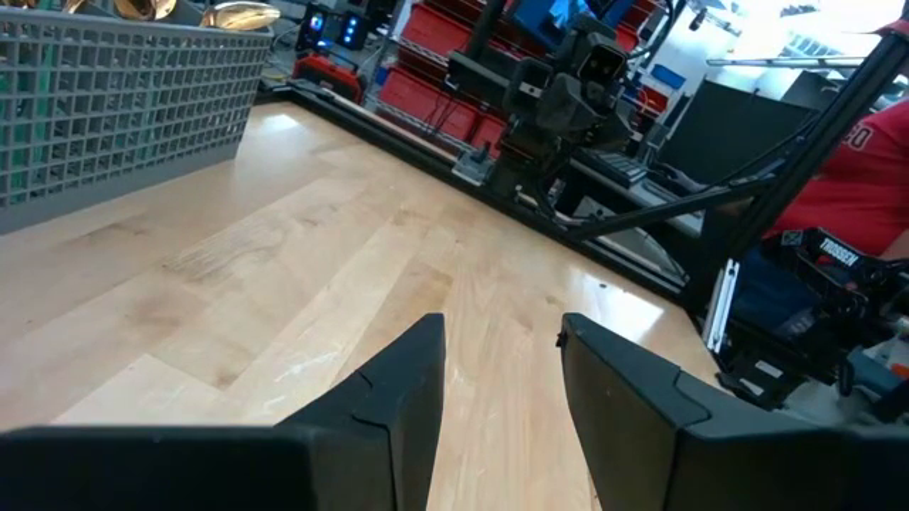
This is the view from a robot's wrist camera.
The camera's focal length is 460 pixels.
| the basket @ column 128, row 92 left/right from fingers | 9 in to the left |
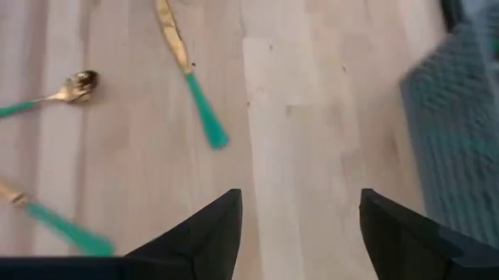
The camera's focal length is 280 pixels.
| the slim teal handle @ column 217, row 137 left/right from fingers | 3 in to the left |
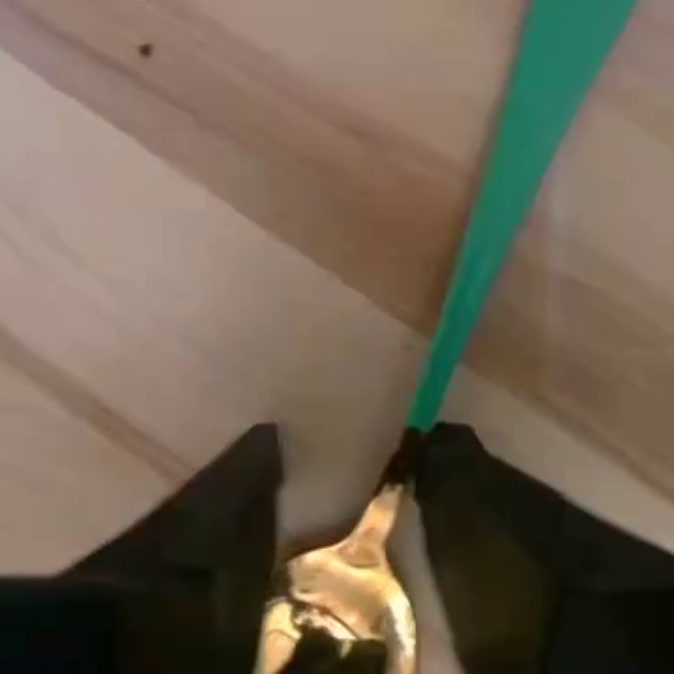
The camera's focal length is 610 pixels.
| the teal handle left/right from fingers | 1 in to the right |
